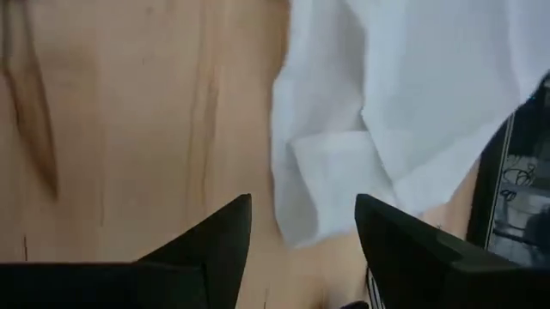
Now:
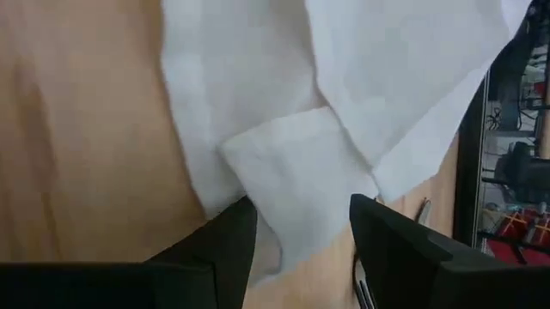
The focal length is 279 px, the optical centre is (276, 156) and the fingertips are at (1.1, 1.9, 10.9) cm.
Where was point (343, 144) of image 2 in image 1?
[376, 160]
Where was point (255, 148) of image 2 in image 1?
[313, 150]
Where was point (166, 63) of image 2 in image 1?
[277, 82]
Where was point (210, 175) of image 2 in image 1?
[283, 163]
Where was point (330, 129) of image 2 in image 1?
[365, 148]
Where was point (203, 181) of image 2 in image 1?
[278, 166]
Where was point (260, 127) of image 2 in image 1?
[318, 136]
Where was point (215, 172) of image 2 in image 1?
[286, 161]
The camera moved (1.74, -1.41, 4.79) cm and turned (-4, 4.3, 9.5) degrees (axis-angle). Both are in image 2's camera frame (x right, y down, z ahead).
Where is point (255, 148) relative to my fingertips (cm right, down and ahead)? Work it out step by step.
Match in image 1: (313, 150)
Lens distortion: small
Corrected for the turn = (313, 150) rotated by (4, -4.3, -9.5) degrees = (289, 126)
Disparity in x = 289 - 255 = 34 px
Pixels from centre = 289 - 276 = 13 px
Depth = (focal length · move right - pixels from centre · move ahead) / disparity = (279 · 1.74 - 13 · 4.79) / 34 = (485.46 - 62.27) / 34 = 423.19 / 34 = 12.4 cm
Right of the camera = (x - centre x) · depth / focal length = (255 - 276) · 12.4 / 279 = -0.9 cm
Down from the camera = (y - centre y) · depth / focal length = (148 - 156) · 12.4 / 279 = -0.4 cm
Offset = (right, down, depth) - fingertips = (-0.9, -0.4, 12.4) - (1.1, 1.9, 10.9) = (-2.0, -2.3, 1.5) cm
If I closed now, would that point be between the fingertips? no
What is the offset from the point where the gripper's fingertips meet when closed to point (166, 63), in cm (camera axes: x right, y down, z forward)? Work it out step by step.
Match in image 1: (277, 82)
Lens distortion: small
Corrected for the turn = (277, 82) rotated by (4, -4.3, -9.5) degrees = (242, 63)
Disparity in x = 242 - 166 = 76 px
Pixels from centre = 242 - 276 = -34 px
Depth = (focal length · move right - pixels from centre · move ahead) / disparity = (279 · 1.74 - (-34) · 4.79) / 76 = (485.46 - (-162.86)) / 76 = 648.32 / 76 = 8.5 cm
Right of the camera = (x - centre x) · depth / focal length = (166 - 276) · 8.5 / 279 = -3.4 cm
Down from the camera = (y - centre y) · depth / focal length = (63 - 156) · 8.5 / 279 = -2.8 cm
Offset = (right, down, depth) - fingertips = (-3.4, -2.8, 8.5) - (1.1, 1.9, 10.9) = (-4.5, -4.7, -2.4) cm
If I closed now, would that point be between the fingertips? no
